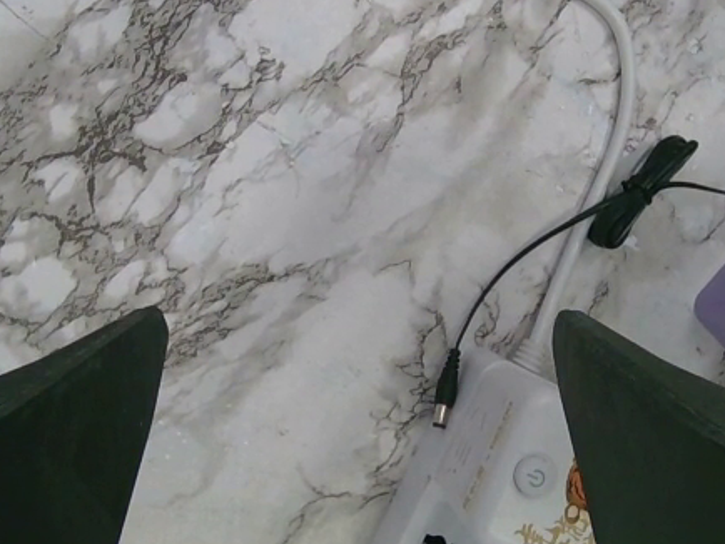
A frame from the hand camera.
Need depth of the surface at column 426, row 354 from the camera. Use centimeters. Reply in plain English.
Looking through the camera, the surface at column 426, row 354 is about 29.8 cm away.
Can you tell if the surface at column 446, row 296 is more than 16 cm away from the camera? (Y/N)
Y.
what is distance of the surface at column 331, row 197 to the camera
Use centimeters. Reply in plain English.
Seen from the camera, the surface at column 331, row 197 lies at a depth of 29.0 cm.
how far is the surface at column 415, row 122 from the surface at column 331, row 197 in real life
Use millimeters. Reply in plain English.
The actual distance between the surface at column 331, row 197 and the surface at column 415, row 122 is close to 51 mm.
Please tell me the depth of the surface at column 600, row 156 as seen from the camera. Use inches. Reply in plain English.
The distance between the lens and the surface at column 600, row 156 is 12.0 in.
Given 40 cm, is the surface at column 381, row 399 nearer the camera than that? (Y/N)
Y.
